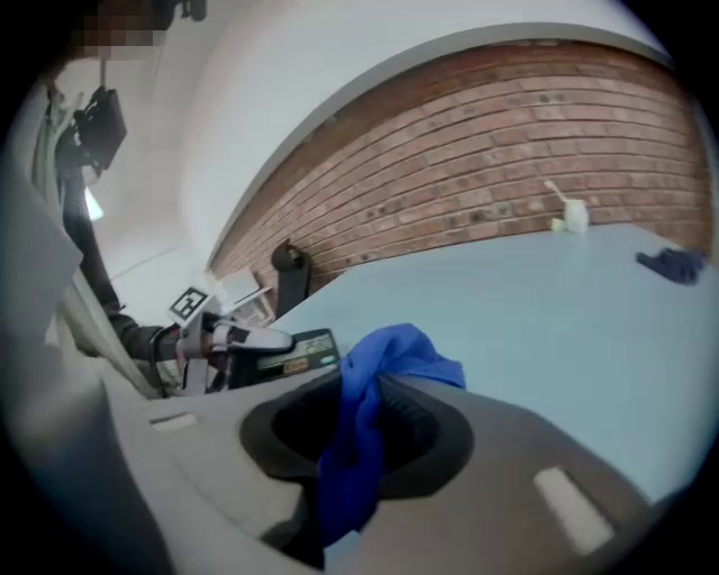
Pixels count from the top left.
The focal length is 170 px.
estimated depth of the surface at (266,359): 19.2 cm
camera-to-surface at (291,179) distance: 82.1 cm
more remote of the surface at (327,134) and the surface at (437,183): the surface at (327,134)
